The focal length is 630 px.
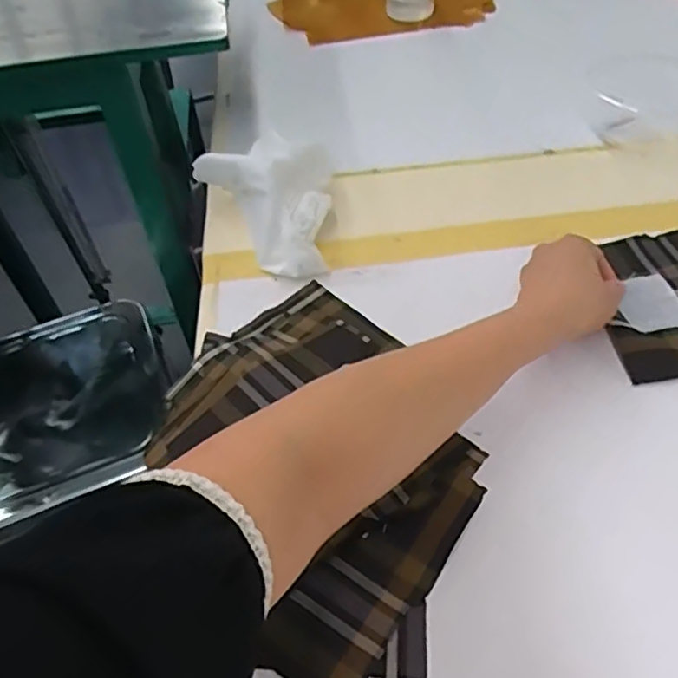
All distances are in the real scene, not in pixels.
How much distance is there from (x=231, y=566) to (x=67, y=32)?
711 mm

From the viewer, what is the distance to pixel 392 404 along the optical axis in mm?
327

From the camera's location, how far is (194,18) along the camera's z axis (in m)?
0.699

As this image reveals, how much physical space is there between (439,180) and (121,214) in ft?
2.598

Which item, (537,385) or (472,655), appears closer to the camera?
(472,655)

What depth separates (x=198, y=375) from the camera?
482mm

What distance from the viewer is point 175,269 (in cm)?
82.8

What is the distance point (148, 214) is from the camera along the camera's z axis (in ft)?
2.449

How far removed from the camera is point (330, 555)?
1.253 feet

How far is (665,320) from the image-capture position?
497 millimetres

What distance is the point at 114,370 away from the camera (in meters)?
0.820

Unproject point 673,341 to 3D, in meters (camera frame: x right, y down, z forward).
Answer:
(0.258, 0.002, 0.484)

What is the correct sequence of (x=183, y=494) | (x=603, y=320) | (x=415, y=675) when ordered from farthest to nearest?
(x=603, y=320)
(x=415, y=675)
(x=183, y=494)

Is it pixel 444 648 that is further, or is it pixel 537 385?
pixel 537 385

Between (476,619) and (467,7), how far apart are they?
2.815 ft

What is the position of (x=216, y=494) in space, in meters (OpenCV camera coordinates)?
(-0.050, 0.063, 0.254)

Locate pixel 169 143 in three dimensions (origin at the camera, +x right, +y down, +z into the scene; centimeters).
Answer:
(-22.6, -26.0, 83.5)

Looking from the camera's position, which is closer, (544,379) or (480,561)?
(480,561)

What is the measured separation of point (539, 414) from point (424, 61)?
0.564 m

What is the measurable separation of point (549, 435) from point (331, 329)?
0.182 meters

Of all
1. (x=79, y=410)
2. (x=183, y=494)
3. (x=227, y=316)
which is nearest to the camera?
(x=183, y=494)

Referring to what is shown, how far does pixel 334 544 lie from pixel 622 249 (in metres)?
0.370

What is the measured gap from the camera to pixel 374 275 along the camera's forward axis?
542mm
